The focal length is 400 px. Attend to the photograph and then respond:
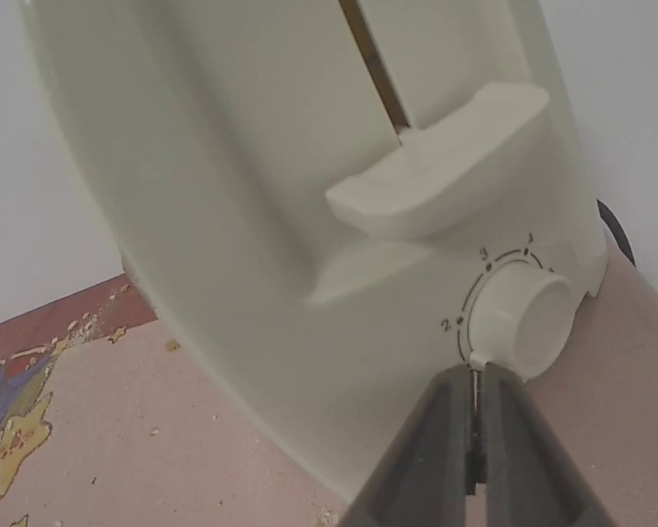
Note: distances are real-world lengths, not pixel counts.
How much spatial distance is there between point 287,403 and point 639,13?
0.32 meters

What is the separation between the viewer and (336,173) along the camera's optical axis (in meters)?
0.08

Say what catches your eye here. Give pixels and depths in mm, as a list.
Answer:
- round dial (516, 316): 90 mm

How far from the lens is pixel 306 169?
7.7cm

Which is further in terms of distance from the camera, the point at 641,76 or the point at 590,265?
the point at 641,76

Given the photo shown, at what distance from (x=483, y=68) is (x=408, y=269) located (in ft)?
0.17

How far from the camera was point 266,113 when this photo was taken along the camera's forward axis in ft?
0.23

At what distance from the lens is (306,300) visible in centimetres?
8.3

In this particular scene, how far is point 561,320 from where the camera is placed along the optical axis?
98 mm

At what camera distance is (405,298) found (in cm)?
8.9

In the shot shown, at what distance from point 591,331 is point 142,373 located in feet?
0.81

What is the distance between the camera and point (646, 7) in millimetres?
186

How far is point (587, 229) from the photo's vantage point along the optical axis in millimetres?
113

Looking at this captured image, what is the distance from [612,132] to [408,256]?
272 millimetres

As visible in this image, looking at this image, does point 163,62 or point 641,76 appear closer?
point 163,62

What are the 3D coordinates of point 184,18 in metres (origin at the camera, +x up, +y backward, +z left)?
(0.038, -0.061, 0.026)

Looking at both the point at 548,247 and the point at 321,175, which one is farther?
the point at 548,247

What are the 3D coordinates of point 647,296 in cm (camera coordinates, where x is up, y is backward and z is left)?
(-1.8, -11.8, -11.2)
